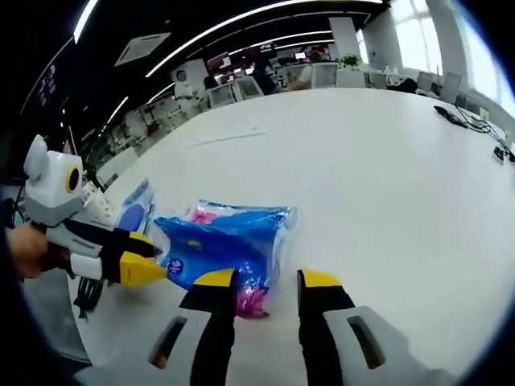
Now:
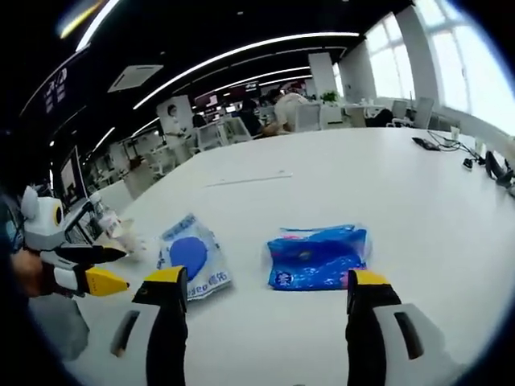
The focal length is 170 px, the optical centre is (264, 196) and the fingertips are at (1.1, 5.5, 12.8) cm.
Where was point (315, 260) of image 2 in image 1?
[207, 253]
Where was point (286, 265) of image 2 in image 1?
[180, 252]
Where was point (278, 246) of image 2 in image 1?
[164, 226]
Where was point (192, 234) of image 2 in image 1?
[141, 201]
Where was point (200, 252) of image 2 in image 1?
[135, 220]
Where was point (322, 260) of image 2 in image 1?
[214, 253]
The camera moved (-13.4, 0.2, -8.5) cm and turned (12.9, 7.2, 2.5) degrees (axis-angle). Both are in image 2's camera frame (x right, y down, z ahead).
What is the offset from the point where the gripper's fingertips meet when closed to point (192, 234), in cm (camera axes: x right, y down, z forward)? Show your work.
In image 1: (141, 201)
Lens distortion: too large to triangulate
Depth: about 32.2 cm
Right of the camera: about -14.9 cm
Down from the camera: about 7.9 cm
From the fingertips = (right, down, depth) - fingertips = (-14.9, 7.9, 32.2) - (1.1, 5.5, 12.8) = (-16.0, 2.4, 19.4) cm
Between the fingers? no
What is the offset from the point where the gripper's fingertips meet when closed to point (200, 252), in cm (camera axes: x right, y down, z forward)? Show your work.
In image 1: (135, 220)
Lens distortion: too large to triangulate
Depth: about 26.9 cm
Right of the camera: about -11.1 cm
Down from the camera: about 9.7 cm
From the fingertips = (right, down, depth) - fingertips = (-11.1, 9.7, 26.9) - (1.1, 5.5, 12.8) = (-12.2, 4.2, 14.1) cm
Between the fingers? no
